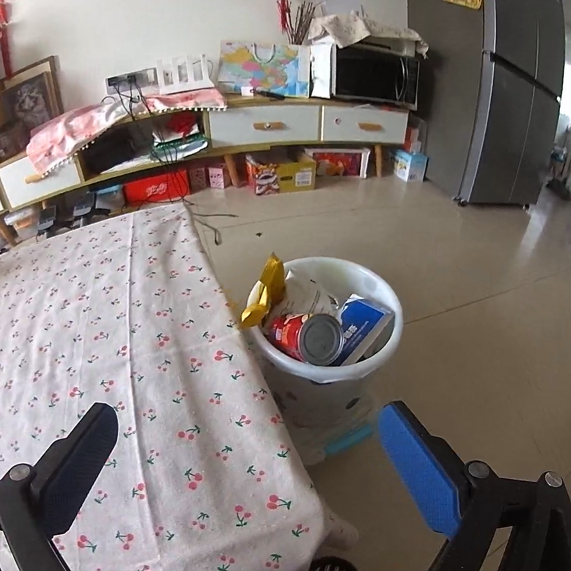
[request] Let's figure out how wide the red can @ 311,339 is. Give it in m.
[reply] 0.047 meters
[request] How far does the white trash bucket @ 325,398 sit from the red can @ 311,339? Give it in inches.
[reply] 4.3 inches
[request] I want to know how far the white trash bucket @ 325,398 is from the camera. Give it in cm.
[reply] 36.5 centimeters
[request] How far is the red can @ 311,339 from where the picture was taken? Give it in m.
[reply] 0.297 meters
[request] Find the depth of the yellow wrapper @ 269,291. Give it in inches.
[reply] 14.2 inches
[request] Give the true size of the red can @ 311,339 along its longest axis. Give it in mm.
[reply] 78 millimeters
